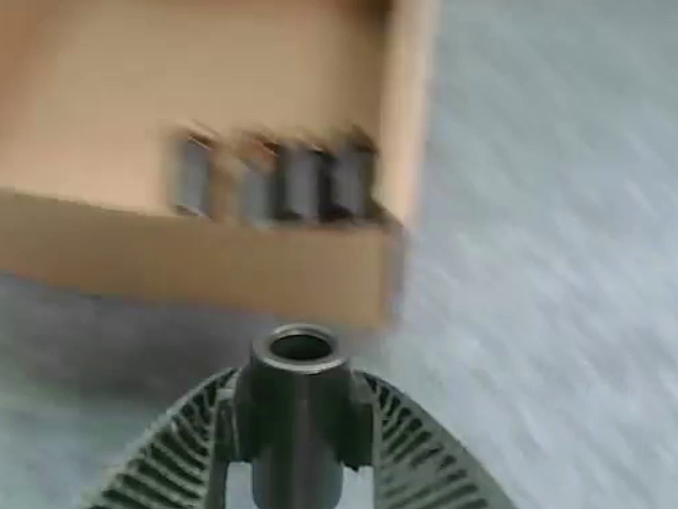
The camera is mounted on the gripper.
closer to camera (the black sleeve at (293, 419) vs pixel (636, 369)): the black sleeve at (293, 419)
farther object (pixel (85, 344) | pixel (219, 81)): pixel (219, 81)
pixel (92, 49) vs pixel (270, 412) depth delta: 0.20 metres
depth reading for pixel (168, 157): 0.27 metres
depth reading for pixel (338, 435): 0.12 metres
